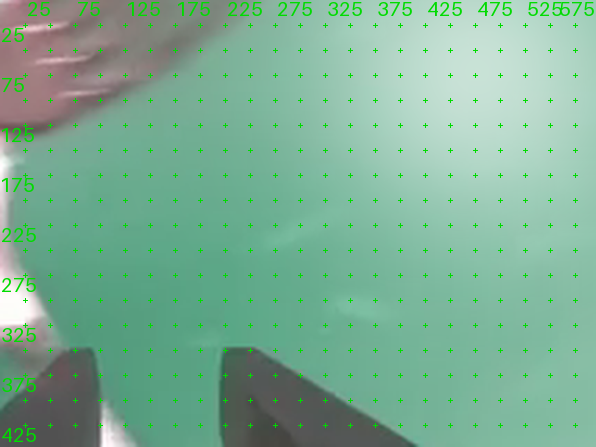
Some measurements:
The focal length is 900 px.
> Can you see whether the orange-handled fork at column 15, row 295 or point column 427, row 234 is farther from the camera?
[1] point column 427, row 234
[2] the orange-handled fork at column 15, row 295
1
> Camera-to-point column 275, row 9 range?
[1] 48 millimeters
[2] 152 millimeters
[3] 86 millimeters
2
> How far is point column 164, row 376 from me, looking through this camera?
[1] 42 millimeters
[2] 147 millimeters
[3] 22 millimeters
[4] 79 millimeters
2
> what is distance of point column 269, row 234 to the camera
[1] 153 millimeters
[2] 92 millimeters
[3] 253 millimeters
1
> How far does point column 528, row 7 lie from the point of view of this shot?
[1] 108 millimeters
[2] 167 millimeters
2
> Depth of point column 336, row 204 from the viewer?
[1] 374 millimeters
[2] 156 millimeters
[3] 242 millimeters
2
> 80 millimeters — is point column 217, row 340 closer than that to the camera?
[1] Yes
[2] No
2
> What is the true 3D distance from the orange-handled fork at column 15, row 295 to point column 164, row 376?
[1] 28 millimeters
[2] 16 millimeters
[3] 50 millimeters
1
